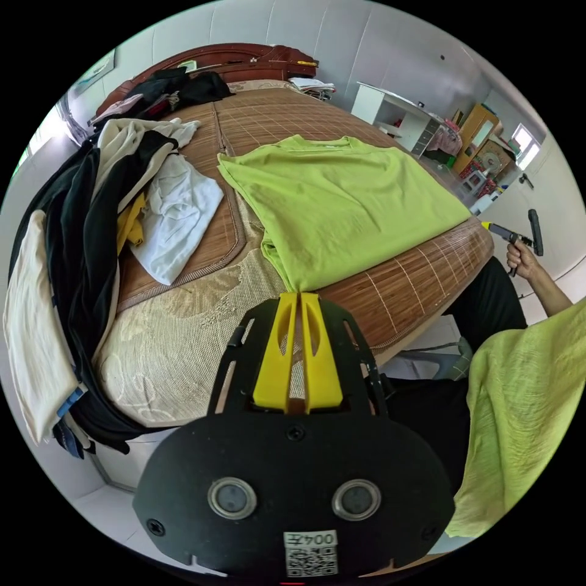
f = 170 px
**quick check: the spot at pixel (405,251) or the spot at pixel (380,322) closer to cam? Tell me briefly.**
Closer: the spot at pixel (380,322)

**Is it the spot at pixel (172,288) or the spot at pixel (220,336) that's closer to the camera? Tell me briefly.**
The spot at pixel (220,336) is nearer the lens.

**Compute the depth of the spot at pixel (354,243) in camera coordinates. Tell me briefly.**
Estimated at 20 centimetres.

**From the camera, how far is the spot at pixel (186,332)? Tell me briefly.**
Roughly 15 centimetres from the viewpoint.

